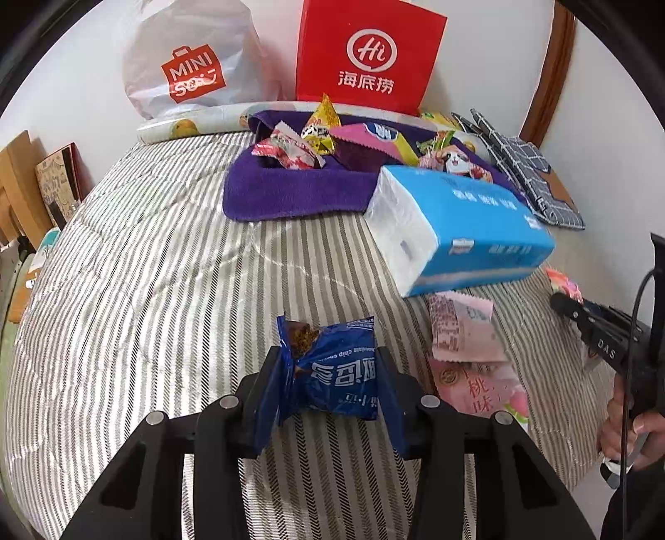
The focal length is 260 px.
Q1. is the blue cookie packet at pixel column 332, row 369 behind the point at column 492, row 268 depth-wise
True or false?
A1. False.

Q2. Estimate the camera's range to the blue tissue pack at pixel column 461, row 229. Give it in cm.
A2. About 13.5 centimeters.

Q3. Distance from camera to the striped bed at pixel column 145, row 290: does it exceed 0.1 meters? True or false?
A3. True.

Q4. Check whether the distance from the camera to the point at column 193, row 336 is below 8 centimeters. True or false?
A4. False.

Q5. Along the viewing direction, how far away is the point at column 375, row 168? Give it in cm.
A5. About 23.0 centimeters.

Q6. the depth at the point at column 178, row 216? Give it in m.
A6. About 0.194 meters.

